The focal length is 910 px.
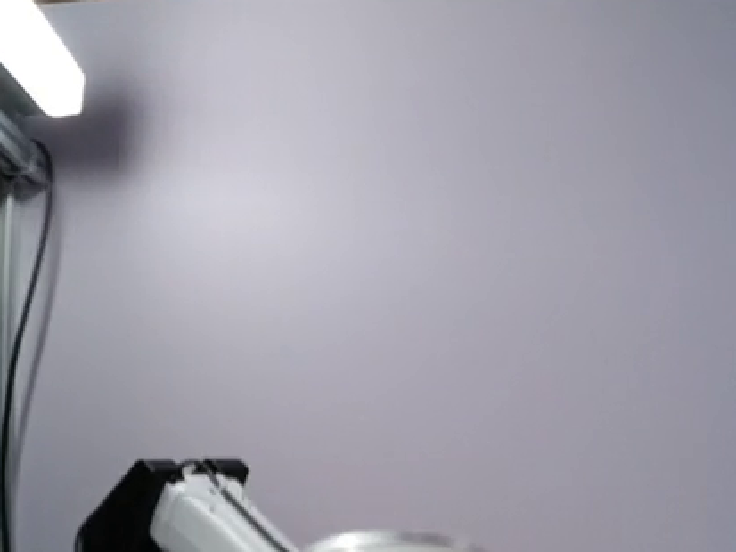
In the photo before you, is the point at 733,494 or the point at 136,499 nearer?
the point at 136,499

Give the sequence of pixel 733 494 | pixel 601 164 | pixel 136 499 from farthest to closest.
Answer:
pixel 601 164
pixel 733 494
pixel 136 499

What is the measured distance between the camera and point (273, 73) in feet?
3.089

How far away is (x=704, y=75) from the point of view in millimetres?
950

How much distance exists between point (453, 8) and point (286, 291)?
1.169 ft

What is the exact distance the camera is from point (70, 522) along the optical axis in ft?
2.780

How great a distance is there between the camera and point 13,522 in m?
0.847

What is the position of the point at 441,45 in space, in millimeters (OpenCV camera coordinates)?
(77, -246, 951)

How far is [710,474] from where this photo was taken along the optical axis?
0.865 m

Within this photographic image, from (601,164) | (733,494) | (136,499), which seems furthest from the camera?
(601,164)

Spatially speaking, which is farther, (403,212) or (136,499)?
(403,212)

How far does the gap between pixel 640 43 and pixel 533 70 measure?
12.7 cm

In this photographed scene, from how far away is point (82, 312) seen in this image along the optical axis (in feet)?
2.921

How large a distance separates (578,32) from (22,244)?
2.065 ft

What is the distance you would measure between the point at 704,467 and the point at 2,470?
0.692 meters

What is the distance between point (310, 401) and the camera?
2.872 feet

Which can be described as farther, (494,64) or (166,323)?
(494,64)

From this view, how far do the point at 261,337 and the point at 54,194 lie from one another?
0.865ft

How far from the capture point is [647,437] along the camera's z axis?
2.862 ft

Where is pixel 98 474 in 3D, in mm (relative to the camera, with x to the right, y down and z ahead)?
(-263, 193, 858)

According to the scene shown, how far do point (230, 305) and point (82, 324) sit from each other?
0.151 m

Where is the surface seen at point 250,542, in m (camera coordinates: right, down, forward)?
(-0.078, 0.175, 0.582)

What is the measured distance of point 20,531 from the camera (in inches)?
33.29
